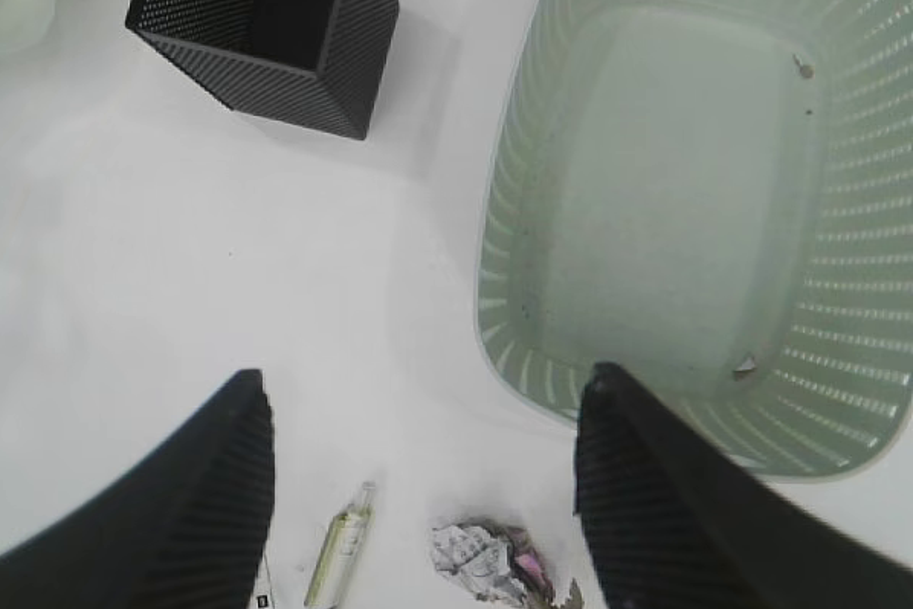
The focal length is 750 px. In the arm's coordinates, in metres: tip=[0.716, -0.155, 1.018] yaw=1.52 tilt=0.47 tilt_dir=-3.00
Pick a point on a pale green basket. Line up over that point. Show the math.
Pale green basket: at (701, 212)
Where the gripper would land: (457, 299)
Error right in the image ≈ 0.112 m
Error up in the image ≈ 0.041 m
Image right, in the arm's axes = (cos(yaw), sin(yaw)) = (cos(1.52), sin(1.52)) = (0.051, 0.999)
Image up, in the arm's axes = (-sin(yaw), cos(yaw)) = (-0.999, 0.051)
Move = error right · image right + error up · image up = 0.112 · (0.051, 0.999) + 0.041 · (-0.999, 0.051) = (-0.035, 0.114) m
Target = tip + move = (0.716, -0.155) + (-0.035, 0.114) = (0.681, -0.041) m
Length of the move = √((-0.035)² + 0.114²) = 0.119 m
Lined up already (within 0.02 m)? 0.119 ≥ 0.02, so no
